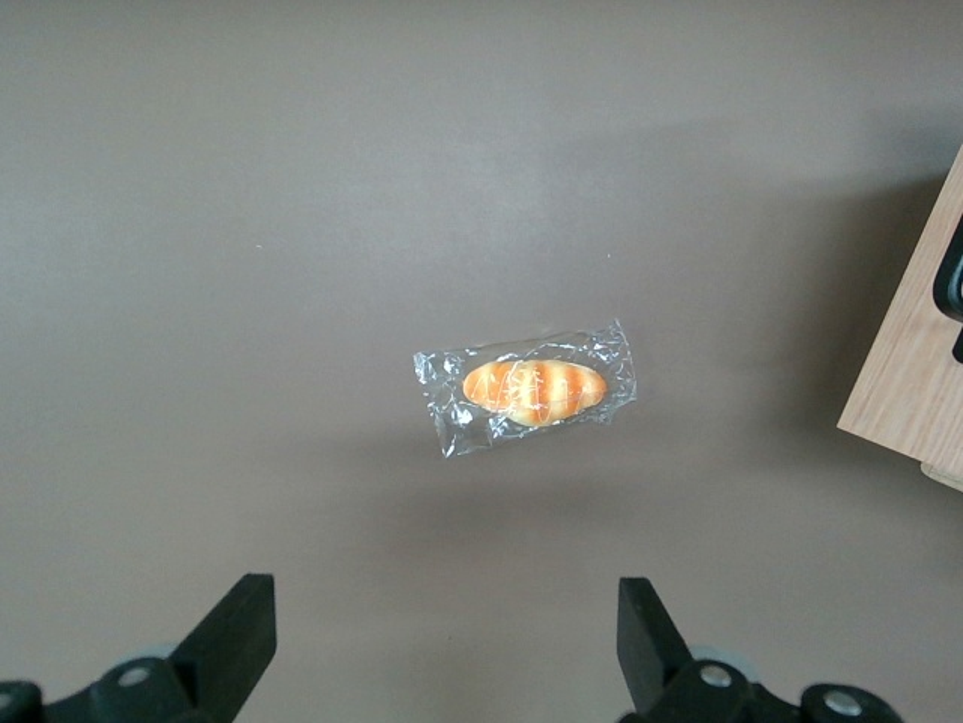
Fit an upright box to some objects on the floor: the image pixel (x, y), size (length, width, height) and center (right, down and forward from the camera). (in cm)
1. plastic wrapped bread: [485, 396], [20.0, 10.0, 2.8], [4.5, 2.5, 54.9] cm

